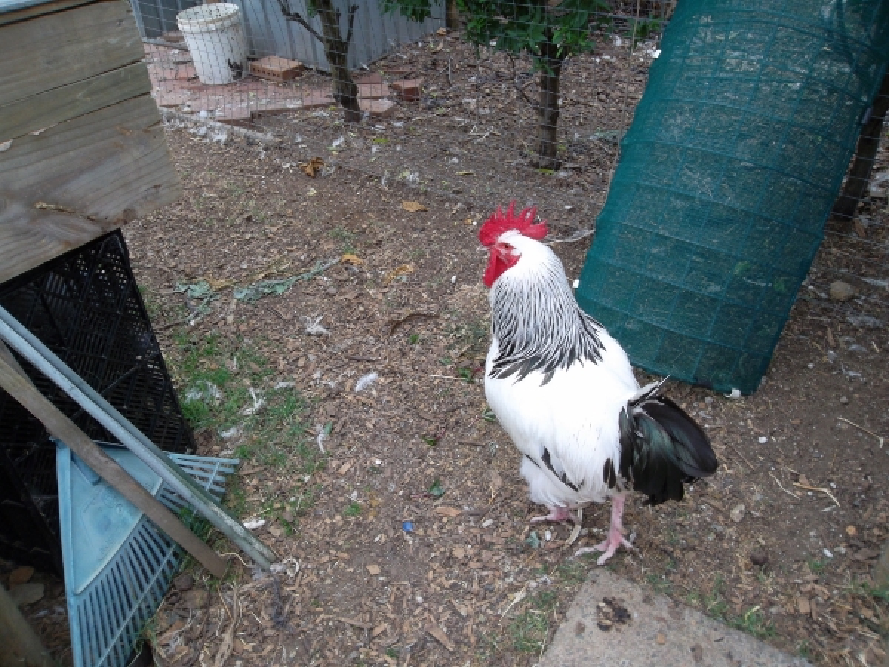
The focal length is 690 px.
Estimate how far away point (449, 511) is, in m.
1.238
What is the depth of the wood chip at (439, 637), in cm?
105.0
